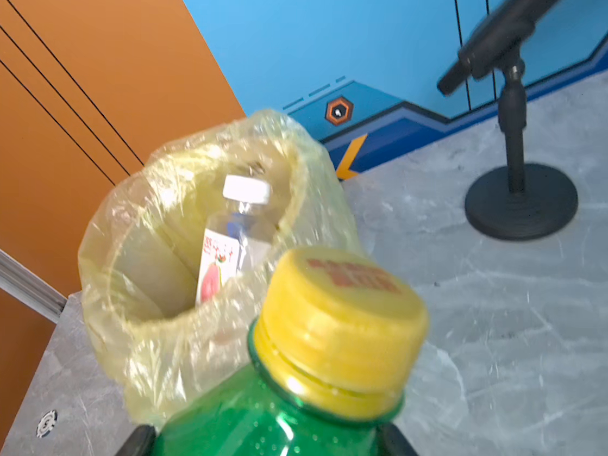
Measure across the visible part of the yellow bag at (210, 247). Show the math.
Real size ≈ 21.8 cm
Edge pixels: (95, 350), (324, 148)
Size in the image = √((324 - 95)² + (350 - 148)²) = 305 px
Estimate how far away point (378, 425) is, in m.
0.082
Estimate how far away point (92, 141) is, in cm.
61.4
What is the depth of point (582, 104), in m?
0.504
